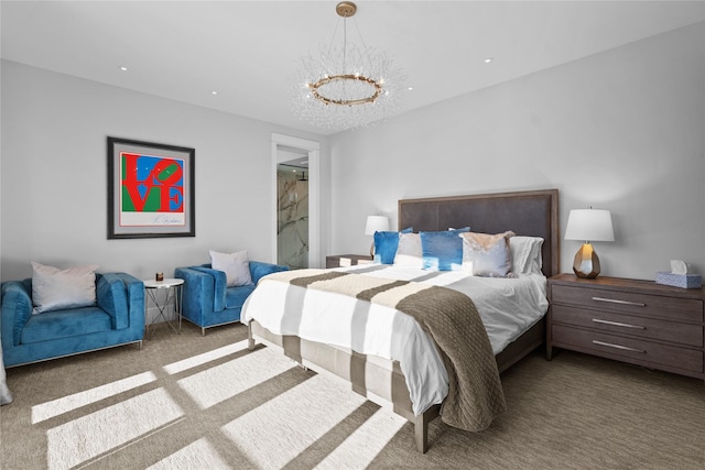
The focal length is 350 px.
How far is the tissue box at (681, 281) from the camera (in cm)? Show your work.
Endpoints: (655, 279), (702, 282)
True size ~ 33.8 cm
Size in the image = sqrt((702 - 655)**2 + (282 - 279)**2) = 47 px
Distance from the camera = focal length * true size / size in the image = 350 * 33.8 / 47 = 251.7 cm
